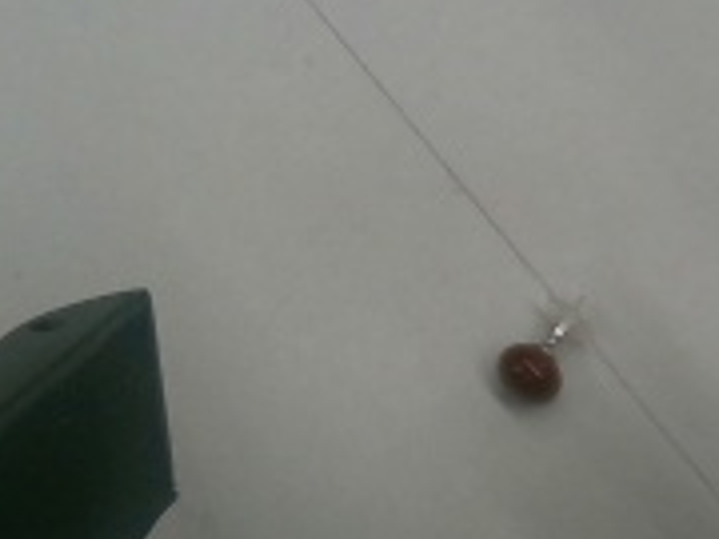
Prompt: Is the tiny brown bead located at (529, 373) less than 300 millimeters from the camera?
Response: yes

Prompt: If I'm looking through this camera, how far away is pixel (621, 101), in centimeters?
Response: about 16.3 centimeters

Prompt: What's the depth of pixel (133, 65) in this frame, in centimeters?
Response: about 18.7 centimeters

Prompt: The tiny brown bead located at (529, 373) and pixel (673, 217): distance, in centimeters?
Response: about 4.1 centimeters

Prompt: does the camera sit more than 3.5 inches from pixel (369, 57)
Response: yes

